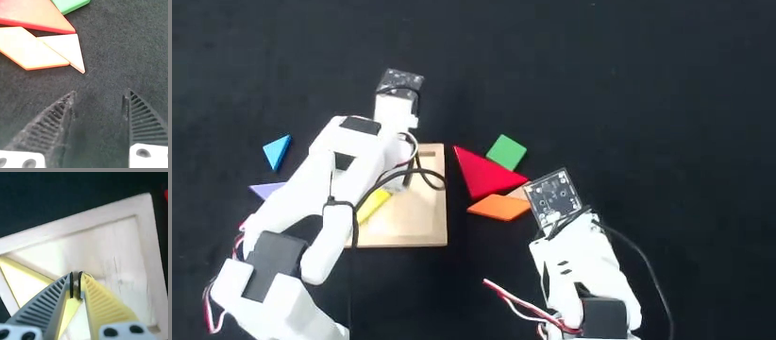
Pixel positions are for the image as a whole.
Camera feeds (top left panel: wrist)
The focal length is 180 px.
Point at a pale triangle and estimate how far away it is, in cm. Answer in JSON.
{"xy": [67, 49], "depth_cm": 14.8}
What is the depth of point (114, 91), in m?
0.158
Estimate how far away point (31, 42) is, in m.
0.140
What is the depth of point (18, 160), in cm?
7.3
